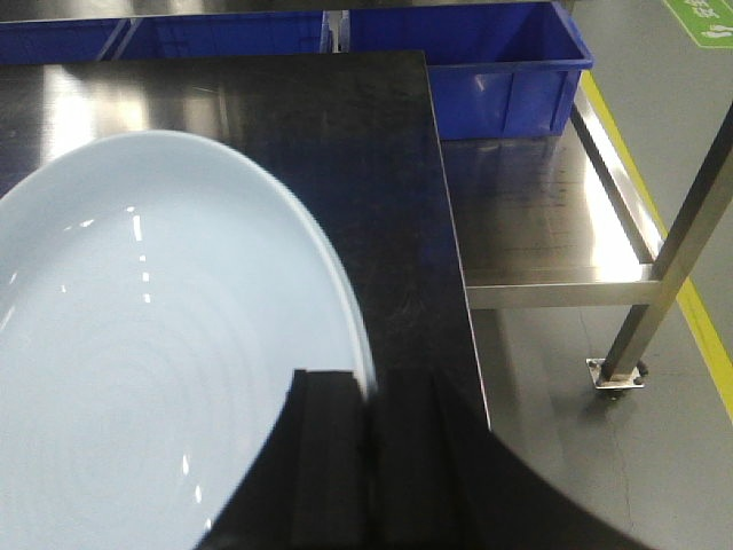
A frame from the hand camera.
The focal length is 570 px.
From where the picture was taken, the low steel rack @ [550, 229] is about 1003 mm away.
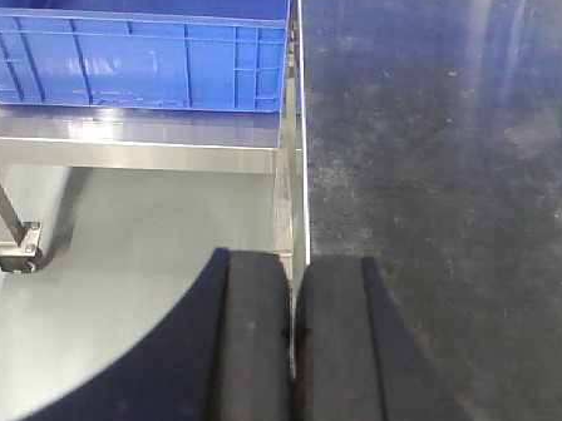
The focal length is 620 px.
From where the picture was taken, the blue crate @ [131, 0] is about 1027 mm away.
